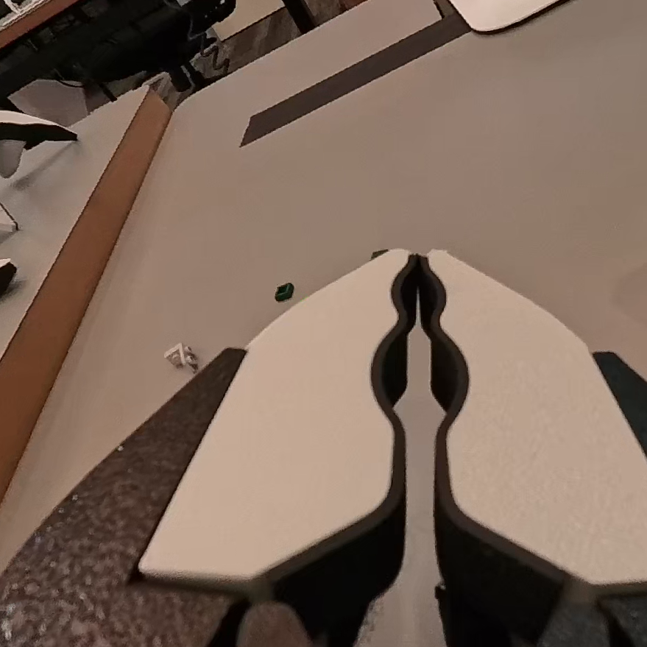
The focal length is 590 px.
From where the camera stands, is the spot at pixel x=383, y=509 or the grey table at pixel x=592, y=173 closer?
spot at pixel x=383, y=509
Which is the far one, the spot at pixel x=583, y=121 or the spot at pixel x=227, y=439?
spot at pixel x=583, y=121
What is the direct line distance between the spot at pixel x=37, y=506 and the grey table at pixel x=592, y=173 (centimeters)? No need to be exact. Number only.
28
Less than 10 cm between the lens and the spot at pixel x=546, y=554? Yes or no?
yes
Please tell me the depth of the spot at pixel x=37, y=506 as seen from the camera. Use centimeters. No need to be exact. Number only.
28
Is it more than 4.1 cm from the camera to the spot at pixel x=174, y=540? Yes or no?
yes
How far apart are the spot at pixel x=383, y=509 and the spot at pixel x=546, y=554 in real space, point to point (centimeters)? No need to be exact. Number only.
2
